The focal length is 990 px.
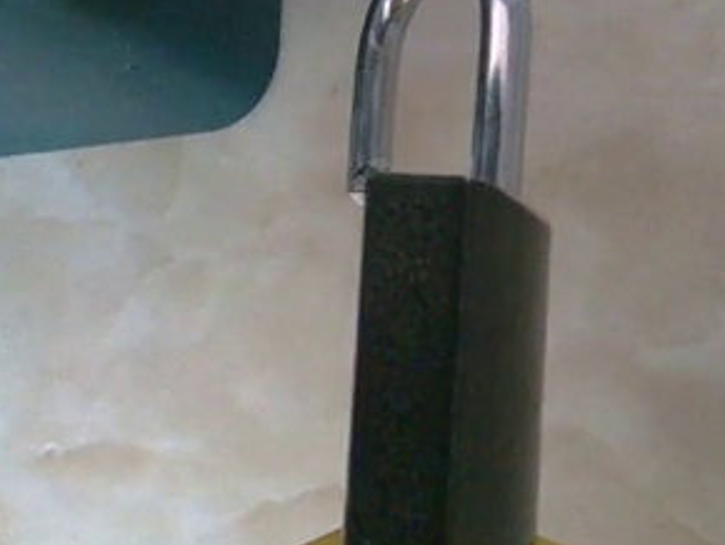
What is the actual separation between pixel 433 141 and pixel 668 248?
0.120 ft

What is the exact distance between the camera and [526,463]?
80mm

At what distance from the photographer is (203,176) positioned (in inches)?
6.15

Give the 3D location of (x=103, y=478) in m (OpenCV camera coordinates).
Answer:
(-0.040, 0.032, 0.156)

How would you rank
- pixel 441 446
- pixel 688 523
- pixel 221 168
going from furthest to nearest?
1. pixel 221 168
2. pixel 688 523
3. pixel 441 446

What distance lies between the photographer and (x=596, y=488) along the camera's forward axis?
12.2 centimetres

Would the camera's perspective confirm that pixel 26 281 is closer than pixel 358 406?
No

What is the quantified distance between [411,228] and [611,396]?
0.211 feet

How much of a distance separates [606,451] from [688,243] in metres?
0.028

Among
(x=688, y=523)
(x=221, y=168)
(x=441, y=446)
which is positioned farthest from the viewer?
(x=221, y=168)

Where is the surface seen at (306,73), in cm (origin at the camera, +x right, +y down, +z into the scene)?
(-0.9, -3.1, 15.0)

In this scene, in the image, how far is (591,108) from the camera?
129 millimetres

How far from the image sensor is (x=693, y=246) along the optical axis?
121 millimetres

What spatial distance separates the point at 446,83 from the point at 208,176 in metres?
0.041

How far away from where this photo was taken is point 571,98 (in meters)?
0.131

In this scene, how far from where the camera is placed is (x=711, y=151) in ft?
0.398

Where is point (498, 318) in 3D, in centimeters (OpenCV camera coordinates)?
(1.0, 0.3, 7.3)

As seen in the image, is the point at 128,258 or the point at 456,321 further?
the point at 128,258

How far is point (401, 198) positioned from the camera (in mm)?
68

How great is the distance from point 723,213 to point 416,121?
45 millimetres

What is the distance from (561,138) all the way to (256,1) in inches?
1.98

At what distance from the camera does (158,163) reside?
16.1 centimetres
